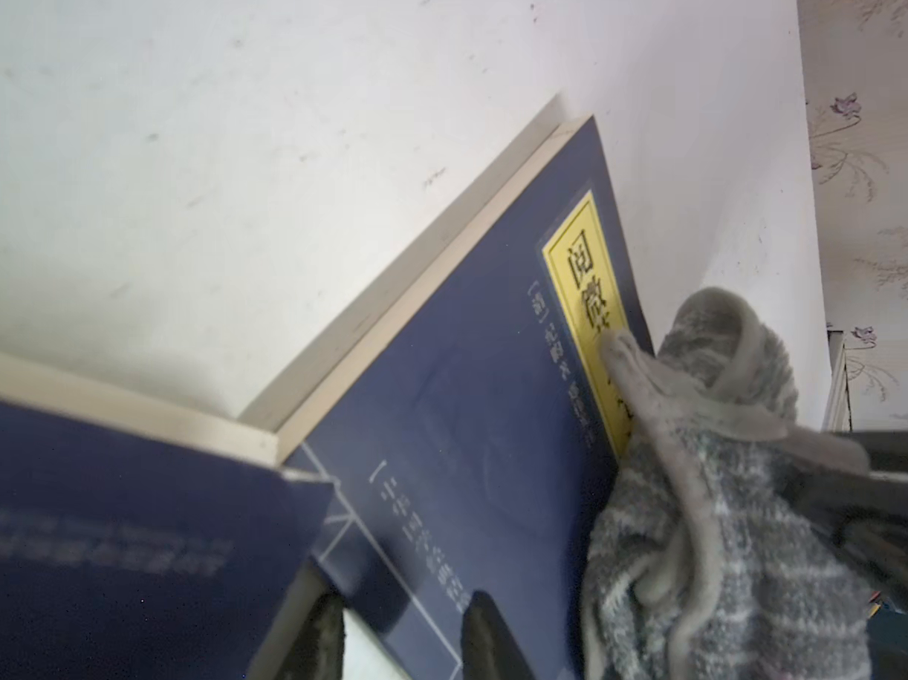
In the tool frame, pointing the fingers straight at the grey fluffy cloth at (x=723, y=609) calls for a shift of 89 mm right and 40 mm down.
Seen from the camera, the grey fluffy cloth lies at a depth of 141 mm.
